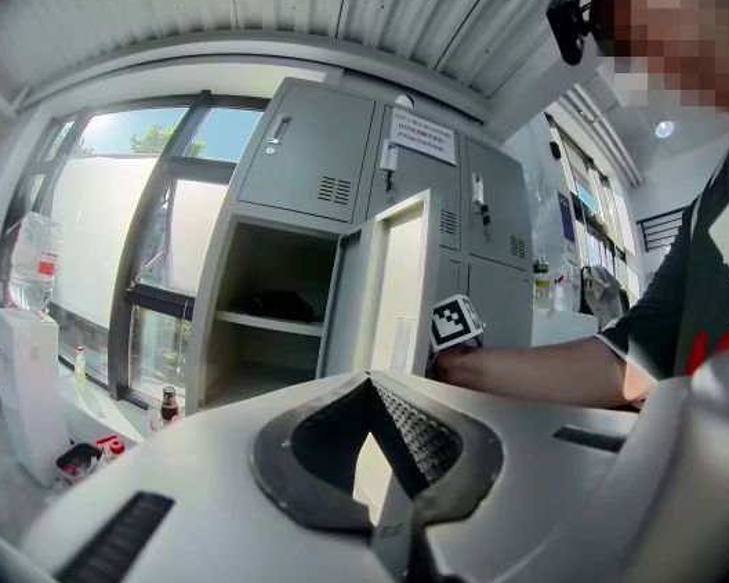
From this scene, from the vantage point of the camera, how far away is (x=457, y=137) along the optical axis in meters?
0.544

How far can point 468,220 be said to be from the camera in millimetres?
524

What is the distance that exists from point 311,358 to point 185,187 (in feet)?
4.600

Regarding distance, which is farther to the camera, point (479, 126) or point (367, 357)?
point (479, 126)

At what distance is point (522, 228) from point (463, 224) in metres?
0.274

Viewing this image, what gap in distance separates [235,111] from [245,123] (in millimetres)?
184

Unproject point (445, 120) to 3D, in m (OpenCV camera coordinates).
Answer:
(0.561, -1.163, 1.107)

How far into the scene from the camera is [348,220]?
44.2 centimetres

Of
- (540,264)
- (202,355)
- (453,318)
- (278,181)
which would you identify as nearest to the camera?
(453,318)

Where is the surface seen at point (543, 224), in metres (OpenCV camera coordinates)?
(0.793, -0.282, 0.722)

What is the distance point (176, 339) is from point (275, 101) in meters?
1.371

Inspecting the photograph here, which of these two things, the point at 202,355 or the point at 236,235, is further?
the point at 236,235

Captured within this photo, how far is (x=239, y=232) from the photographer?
0.428 meters

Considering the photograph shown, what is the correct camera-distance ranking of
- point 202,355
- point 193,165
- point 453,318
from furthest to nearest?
point 193,165, point 202,355, point 453,318

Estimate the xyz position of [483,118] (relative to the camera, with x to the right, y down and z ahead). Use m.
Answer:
(0.909, -1.290, 1.130)

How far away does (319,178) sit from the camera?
1.415ft

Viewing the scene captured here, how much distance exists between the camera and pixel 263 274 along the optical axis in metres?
0.657

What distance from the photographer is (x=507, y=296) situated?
54.0 cm

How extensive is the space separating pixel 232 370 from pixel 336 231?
1.773ft

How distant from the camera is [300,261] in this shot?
0.686 metres

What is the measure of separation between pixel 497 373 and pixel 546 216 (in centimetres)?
93.6

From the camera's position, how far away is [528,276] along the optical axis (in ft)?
1.877
